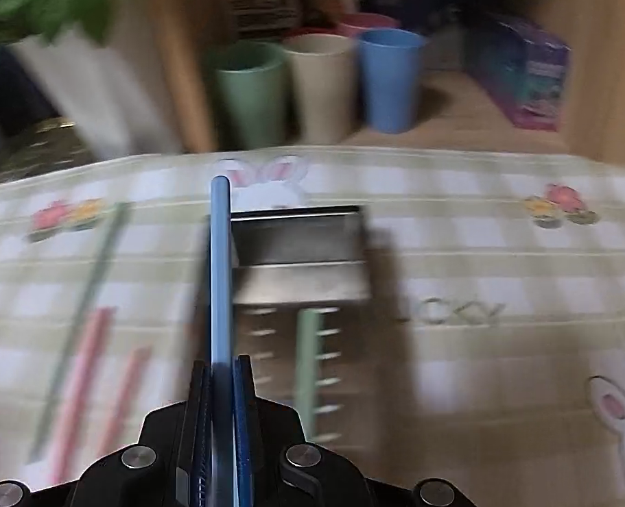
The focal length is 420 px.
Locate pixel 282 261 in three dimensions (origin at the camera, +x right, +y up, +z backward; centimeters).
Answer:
(-1.9, -0.5, -27.9)

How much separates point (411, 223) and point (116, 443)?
24.3 cm

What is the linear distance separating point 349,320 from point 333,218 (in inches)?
2.44

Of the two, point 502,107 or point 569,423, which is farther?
point 502,107

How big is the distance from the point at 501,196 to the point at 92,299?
0.329 metres

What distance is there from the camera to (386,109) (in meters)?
0.430

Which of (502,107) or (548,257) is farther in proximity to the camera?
(502,107)

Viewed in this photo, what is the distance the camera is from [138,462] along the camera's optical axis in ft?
0.222

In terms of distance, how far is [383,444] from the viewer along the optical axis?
0.192 m

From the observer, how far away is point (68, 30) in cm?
27.1

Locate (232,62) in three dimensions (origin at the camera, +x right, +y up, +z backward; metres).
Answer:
(-0.070, 0.187, -0.378)

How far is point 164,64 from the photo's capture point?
0.351 meters

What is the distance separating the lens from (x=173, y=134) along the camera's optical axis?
0.402 meters

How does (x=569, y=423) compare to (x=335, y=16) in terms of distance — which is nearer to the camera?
(x=569, y=423)

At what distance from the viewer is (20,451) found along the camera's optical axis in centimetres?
17.9

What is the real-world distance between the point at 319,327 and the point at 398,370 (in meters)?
0.053

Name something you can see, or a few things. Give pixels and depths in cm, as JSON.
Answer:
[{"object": "blue chopstick", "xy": [221, 264], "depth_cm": 14.4}, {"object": "green utensil", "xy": [307, 367], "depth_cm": 22.4}]

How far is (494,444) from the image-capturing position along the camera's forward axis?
0.187 meters
